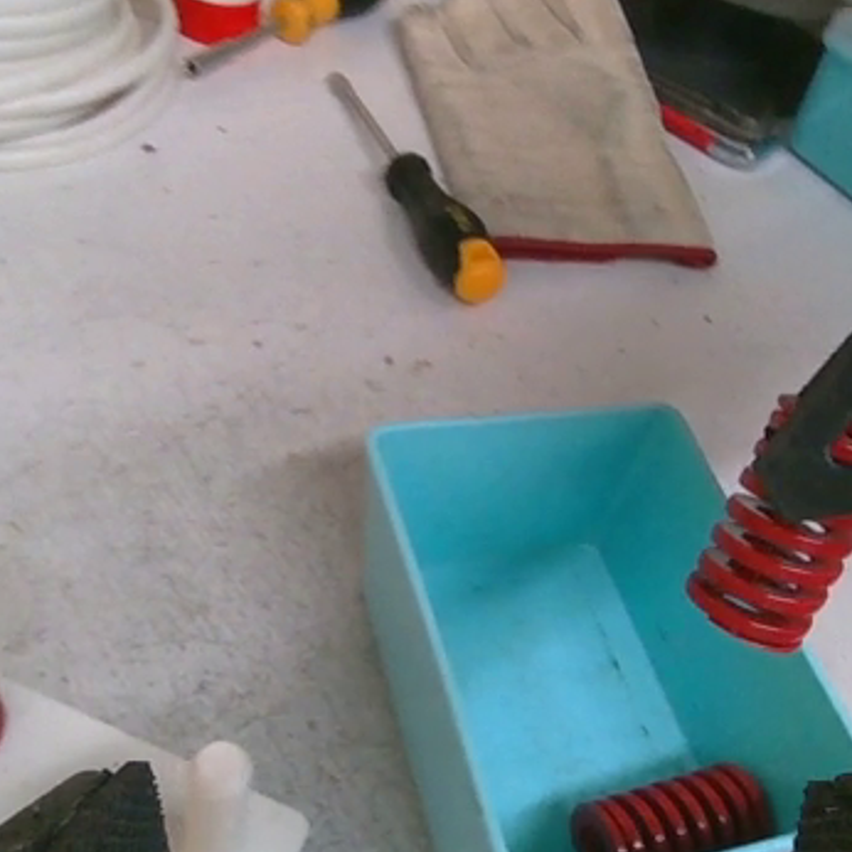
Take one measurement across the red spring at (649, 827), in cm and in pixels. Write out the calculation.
True size ≈ 5.7 cm
Edge pixels: (577, 848), (765, 795)
Apparent size = sqrt((765 - 577)^2 + (848 - 795)^2) = 195 px
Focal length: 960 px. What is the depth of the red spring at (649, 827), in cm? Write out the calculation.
Distance from the camera = focal length * true size / apparent size = 960 * 5.7 / 195 = 28.1 cm
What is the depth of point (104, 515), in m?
0.329
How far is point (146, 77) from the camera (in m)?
0.469
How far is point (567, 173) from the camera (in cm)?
50.8
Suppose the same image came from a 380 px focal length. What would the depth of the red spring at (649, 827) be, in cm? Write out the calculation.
Distance from the camera = focal length * true size / apparent size = 380 * 5.7 / 195 = 11.1 cm
